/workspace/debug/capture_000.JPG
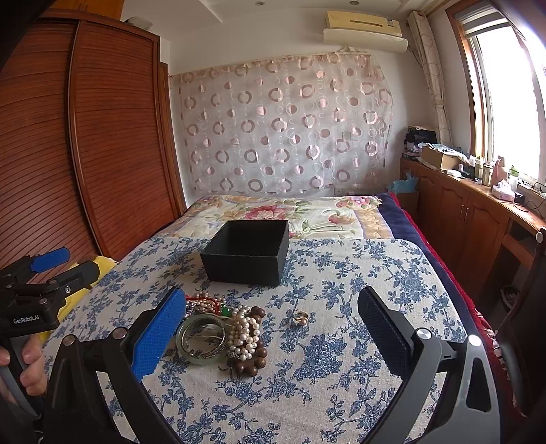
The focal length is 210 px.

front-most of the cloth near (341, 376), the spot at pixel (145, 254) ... The cloth near (341, 376)
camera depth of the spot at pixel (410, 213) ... 159 cm
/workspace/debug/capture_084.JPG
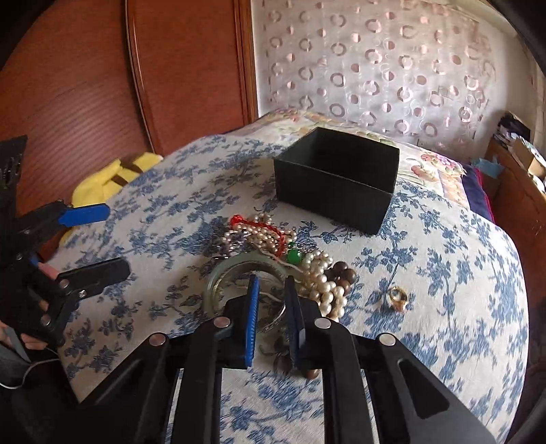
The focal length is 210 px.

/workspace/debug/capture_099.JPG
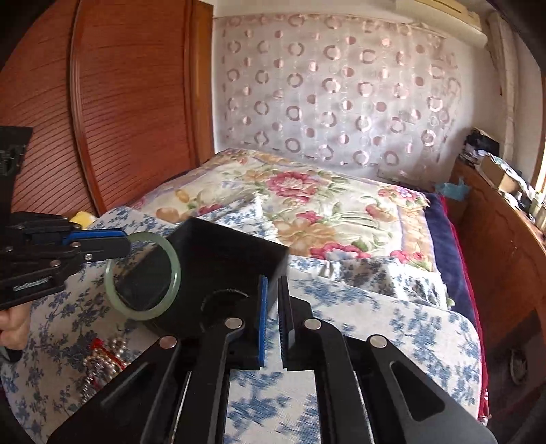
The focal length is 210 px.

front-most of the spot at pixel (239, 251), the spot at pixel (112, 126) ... The spot at pixel (239, 251)
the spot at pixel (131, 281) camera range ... 17 cm
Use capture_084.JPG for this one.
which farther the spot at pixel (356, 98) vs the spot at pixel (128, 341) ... The spot at pixel (356, 98)
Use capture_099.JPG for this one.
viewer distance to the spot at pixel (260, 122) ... 188 cm
